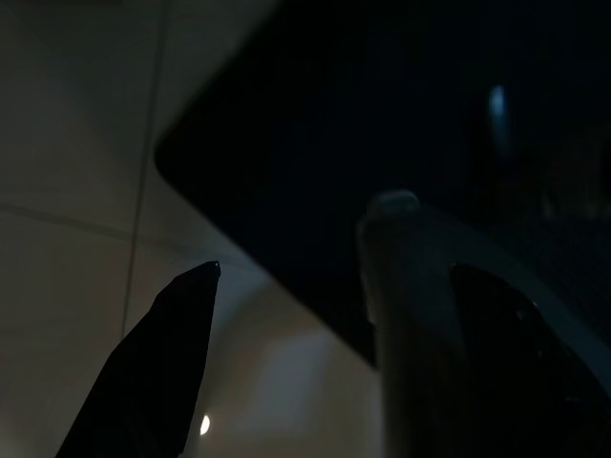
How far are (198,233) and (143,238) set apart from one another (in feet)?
0.316

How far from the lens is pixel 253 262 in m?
0.636

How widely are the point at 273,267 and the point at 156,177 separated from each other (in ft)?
0.788

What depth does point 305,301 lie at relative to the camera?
2.132ft

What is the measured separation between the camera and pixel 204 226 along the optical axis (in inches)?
24.67

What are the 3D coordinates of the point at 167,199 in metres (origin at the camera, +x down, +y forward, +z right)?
(-0.048, 0.620, -0.227)

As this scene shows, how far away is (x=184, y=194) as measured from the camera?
0.614 m

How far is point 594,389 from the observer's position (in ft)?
0.218

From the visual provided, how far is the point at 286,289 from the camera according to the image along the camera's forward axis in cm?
64.5

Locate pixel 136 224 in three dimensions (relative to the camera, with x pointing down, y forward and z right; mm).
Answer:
(-7, 638, -286)

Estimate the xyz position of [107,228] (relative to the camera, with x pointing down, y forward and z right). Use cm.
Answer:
(-0.1, 65.2, -34.5)

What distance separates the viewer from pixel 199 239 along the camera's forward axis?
63.5 cm

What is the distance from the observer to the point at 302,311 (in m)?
0.657

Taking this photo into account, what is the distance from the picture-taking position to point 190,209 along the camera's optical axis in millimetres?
621

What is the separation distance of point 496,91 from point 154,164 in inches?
20.86

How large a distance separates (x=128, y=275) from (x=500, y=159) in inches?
25.04

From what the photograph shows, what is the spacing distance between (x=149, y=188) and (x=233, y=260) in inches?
7.12
